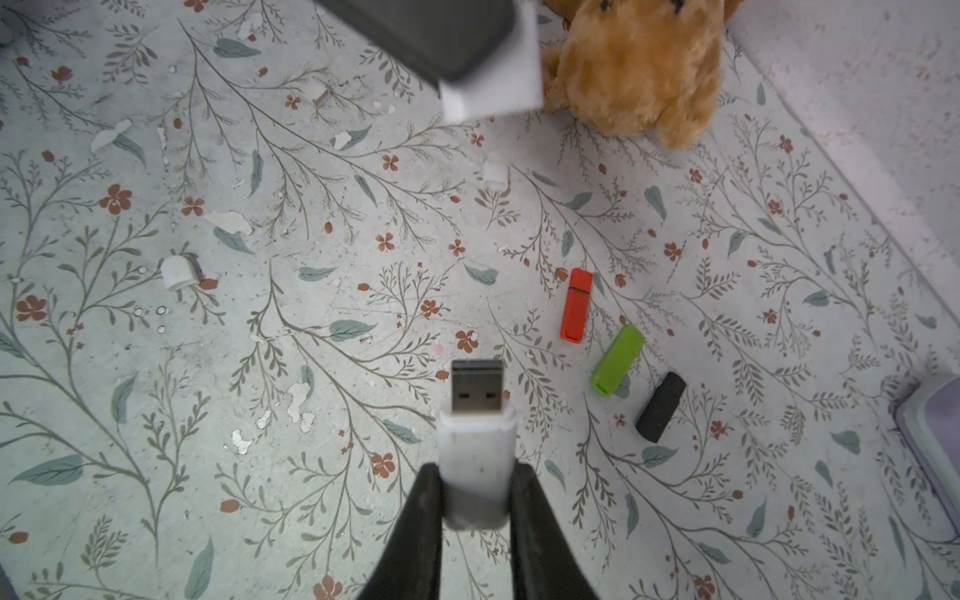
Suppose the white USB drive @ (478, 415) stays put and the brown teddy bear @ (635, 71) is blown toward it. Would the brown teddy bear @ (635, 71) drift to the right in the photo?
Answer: No
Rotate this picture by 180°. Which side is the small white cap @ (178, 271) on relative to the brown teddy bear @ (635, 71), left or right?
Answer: Right
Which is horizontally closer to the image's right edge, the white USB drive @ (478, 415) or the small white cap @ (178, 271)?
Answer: The white USB drive
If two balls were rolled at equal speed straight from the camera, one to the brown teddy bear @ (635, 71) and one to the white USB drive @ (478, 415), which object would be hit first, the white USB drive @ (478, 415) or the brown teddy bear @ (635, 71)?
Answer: The white USB drive
